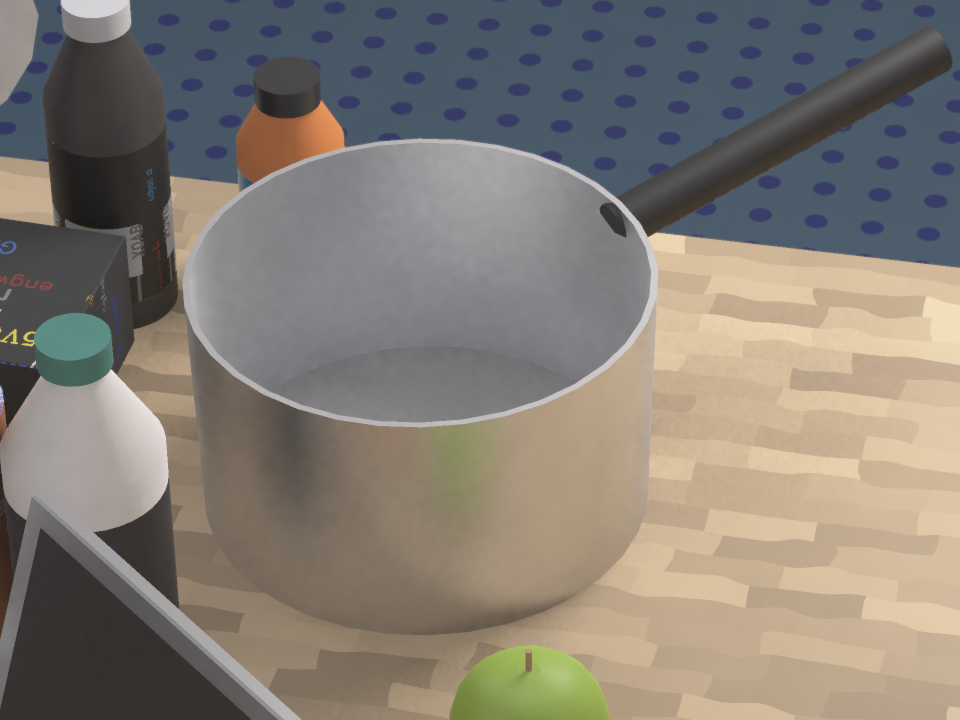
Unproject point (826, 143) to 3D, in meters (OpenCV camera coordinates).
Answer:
(0.252, -0.158, 3.130)

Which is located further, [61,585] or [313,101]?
[313,101]

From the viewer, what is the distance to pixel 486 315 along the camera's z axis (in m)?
1.934

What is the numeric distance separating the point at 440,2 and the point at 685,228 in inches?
13.44

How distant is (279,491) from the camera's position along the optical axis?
1.777 m

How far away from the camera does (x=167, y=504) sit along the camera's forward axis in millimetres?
1719

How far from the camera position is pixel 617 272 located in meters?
1.863

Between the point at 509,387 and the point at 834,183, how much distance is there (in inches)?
47.19

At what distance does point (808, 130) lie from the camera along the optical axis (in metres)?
1.869

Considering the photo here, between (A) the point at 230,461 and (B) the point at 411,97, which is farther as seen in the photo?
(B) the point at 411,97

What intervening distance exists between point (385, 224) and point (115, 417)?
25.9cm

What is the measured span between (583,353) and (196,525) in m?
0.192

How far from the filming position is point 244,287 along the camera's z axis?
1.879 metres

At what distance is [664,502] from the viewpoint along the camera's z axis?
73.53 inches

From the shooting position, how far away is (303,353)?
75.95 inches

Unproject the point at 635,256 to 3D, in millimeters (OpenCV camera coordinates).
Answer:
(66, -44, 1839)

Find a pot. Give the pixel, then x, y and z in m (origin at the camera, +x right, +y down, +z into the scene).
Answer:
[446,335], at (-0.015, -0.011, 1.945)

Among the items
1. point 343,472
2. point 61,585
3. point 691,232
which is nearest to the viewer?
point 61,585
